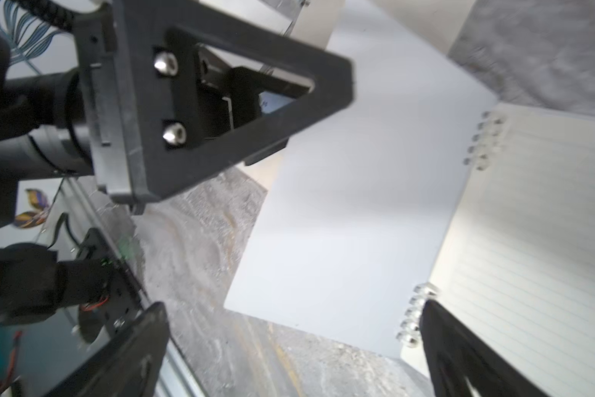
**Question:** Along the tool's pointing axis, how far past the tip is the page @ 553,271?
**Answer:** around 7.0 centimetres

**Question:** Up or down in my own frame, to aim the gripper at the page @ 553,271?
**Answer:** down

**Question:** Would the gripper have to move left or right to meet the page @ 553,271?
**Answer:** right

